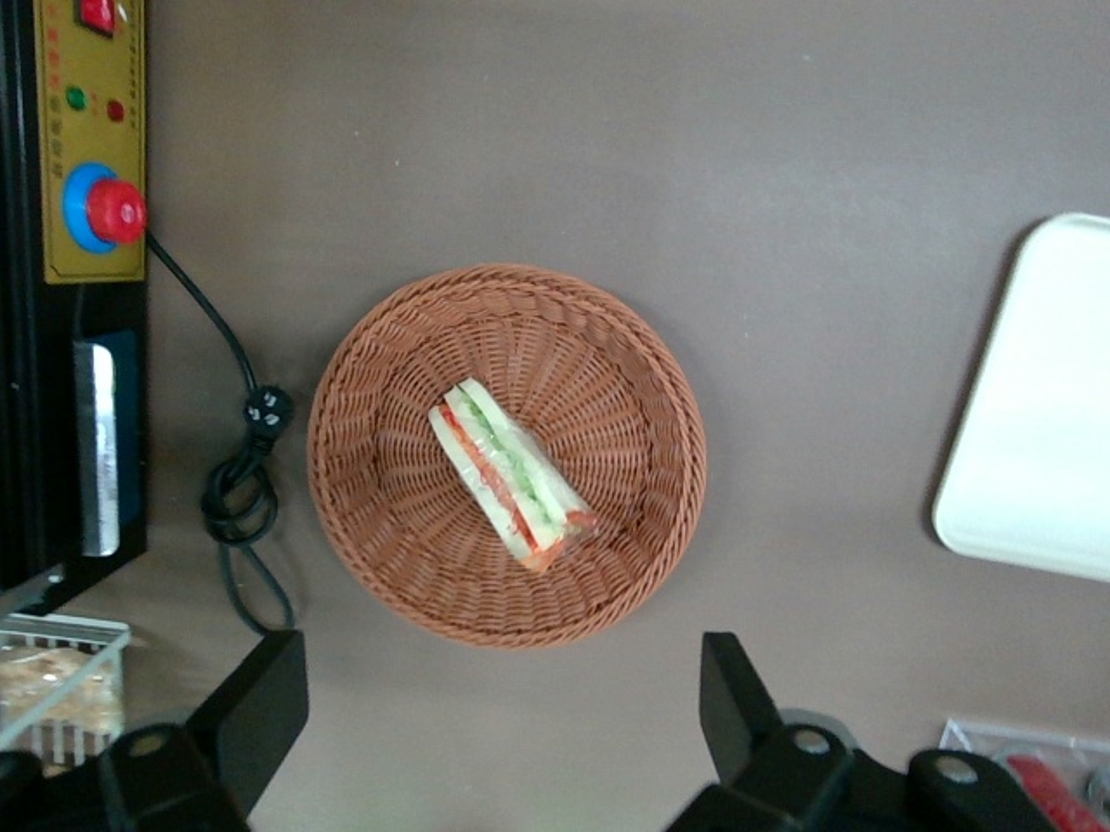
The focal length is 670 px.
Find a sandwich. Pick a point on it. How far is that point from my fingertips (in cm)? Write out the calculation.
Where the fingertips would meet: at (509, 640), depth ~ 16.3 cm
Sandwich: at (510, 472), depth ~ 44.8 cm
Forward = object depth - fingertip depth = 44.8 - 16.3 = 28.5 cm
Right of the fingertips ~ -2.0 cm
Down from the fingertips ~ -2.1 cm
Total distance = sqrt(forward**2 + right**2 + down**2) = sqrt(28.5**2 + (-2.0)**2 + (-2.1)**2) = 28.6 cm
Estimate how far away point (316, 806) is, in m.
0.639
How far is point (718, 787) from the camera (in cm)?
8.8
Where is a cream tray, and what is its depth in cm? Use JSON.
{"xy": [1043, 435], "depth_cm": 52.0}
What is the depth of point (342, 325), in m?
0.526
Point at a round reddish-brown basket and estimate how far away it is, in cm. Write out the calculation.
Position in the image: (389, 555)
Opposite edges: (307, 456), (705, 456)
Size in the image = 705 - 307 = 398 px
Real size ~ 28.9 cm
Distance = focal length * real size / size in the image = 670 * 28.9 / 398 = 48.7 cm
